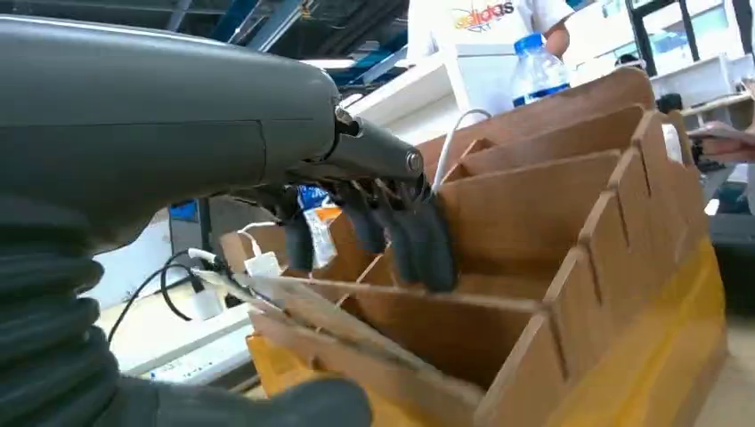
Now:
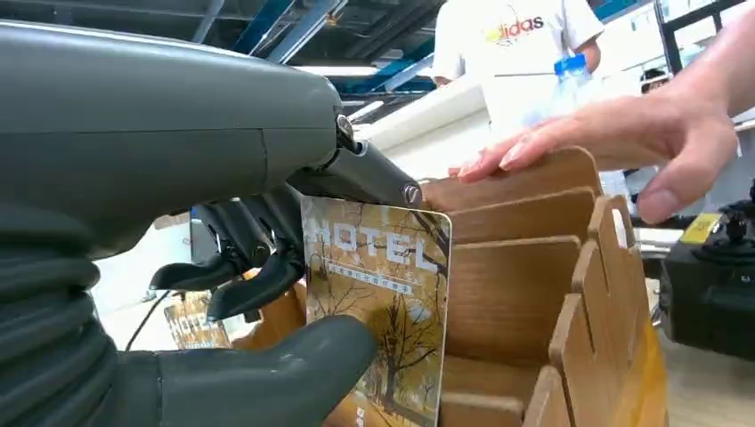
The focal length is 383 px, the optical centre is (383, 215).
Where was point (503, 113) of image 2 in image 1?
[467, 93]
